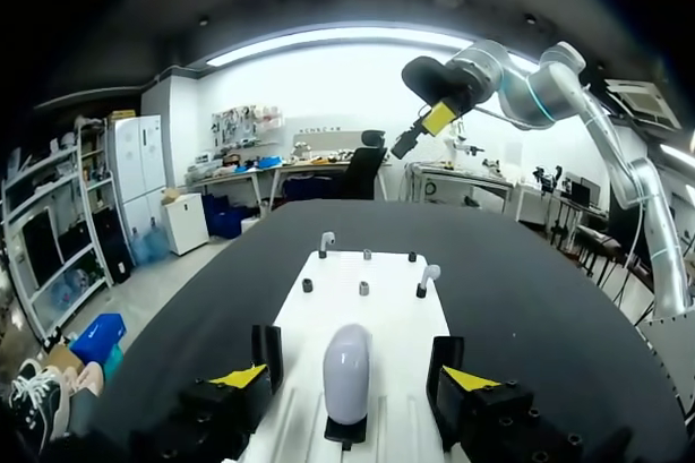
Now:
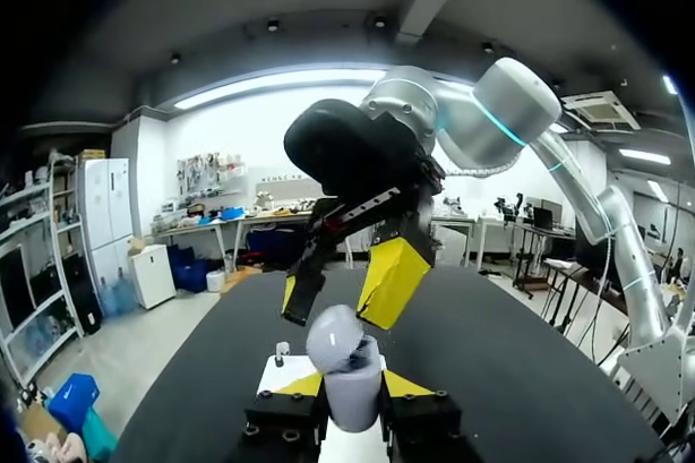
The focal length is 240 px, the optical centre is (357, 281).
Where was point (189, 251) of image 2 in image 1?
[224, 200]
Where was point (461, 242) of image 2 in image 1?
[498, 205]
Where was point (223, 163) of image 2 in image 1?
[260, 115]
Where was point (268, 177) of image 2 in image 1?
[306, 128]
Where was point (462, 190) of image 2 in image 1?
[502, 154]
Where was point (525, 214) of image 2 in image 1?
[563, 188]
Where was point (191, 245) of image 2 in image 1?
[226, 193]
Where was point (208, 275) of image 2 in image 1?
[243, 221]
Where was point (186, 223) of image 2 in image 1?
[221, 172]
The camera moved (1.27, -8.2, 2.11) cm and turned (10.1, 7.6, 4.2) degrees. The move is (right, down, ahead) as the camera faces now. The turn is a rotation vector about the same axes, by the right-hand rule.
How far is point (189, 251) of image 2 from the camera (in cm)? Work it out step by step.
Same point in image 1: (224, 200)
Lens distortion: too large to triangulate
Estimated depth ≈ 254.7 cm
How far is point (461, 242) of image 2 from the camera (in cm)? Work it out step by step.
Same point in image 1: (498, 205)
Lens distortion: too large to triangulate
Estimated depth ≈ 286.4 cm
